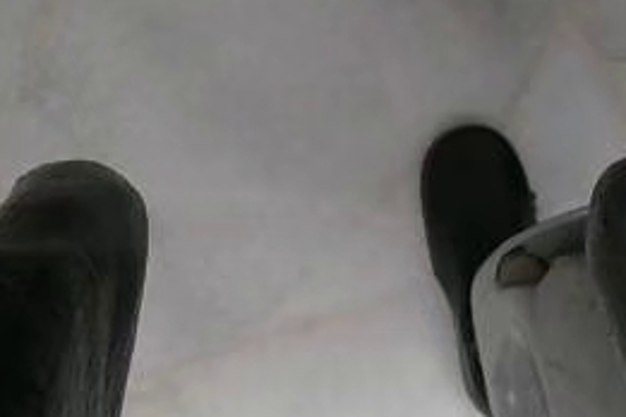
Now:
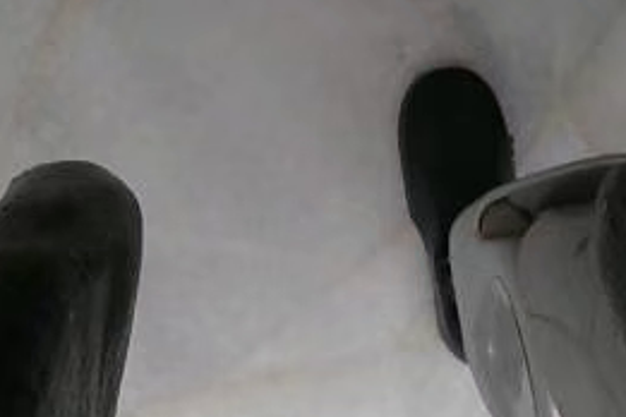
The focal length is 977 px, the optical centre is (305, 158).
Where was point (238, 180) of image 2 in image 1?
[248, 129]
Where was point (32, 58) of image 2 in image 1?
[30, 30]
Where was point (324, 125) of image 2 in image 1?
[329, 63]
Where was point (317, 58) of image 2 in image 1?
out of view
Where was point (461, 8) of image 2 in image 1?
out of view
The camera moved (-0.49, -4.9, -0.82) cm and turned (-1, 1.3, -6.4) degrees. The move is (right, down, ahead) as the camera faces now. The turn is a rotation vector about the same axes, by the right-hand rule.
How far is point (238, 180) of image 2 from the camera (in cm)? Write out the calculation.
In image 1: (248, 129)
Lens distortion: small
Corrected for the turn = (248, 129) rotated by (1, -1.3, 6.4) degrees = (230, 104)
Parallax in y = 104 - 180 = -76 px
Pixels from centre = 104 - 158 = -54 px
Depth = (focal length * move down - pixels from centre * move ahead) / parallax = (977 * (-4.9) - (-54) * (-0.82)) / (-76) = (-4787.3 - 44.28) / (-76) = -4831.58 / (-76) = 63.6 cm
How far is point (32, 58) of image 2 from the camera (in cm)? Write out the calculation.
In image 1: (30, 30)
Lens distortion: small
Corrected for the turn = (30, 30) rotated by (1, -1.3, 6.4) degrees = (22, -20)
Parallax in y = -20 - 58 = -78 px
Pixels from centre = -20 - 158 = -178 px
Depth = (focal length * move down - pixels from centre * move ahead) / parallax = (977 * (-4.9) - (-178) * (-0.82)) / (-78) = (-4787.3 - 145.96) / (-78) = -4933.26 / (-78) = 63.2 cm
